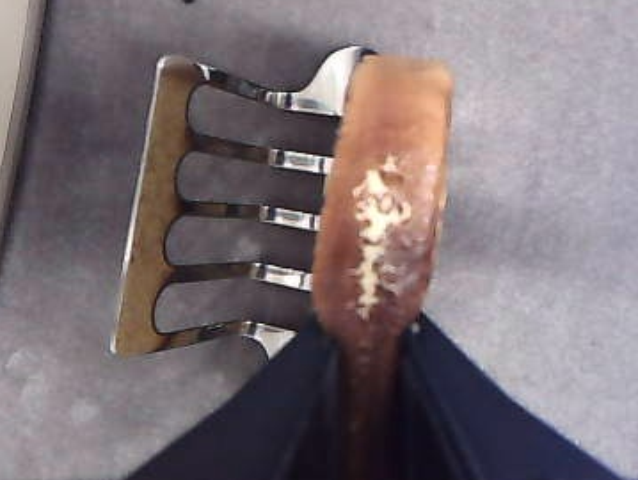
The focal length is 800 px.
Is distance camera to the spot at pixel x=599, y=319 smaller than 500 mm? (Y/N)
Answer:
Y
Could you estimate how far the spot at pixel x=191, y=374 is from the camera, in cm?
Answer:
~28.1 cm
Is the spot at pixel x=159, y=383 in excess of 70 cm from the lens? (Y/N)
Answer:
N
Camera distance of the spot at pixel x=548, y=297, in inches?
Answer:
~9.7 in
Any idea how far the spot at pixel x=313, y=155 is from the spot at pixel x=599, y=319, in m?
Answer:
~0.103 m
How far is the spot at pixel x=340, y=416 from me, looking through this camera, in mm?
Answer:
~113 mm
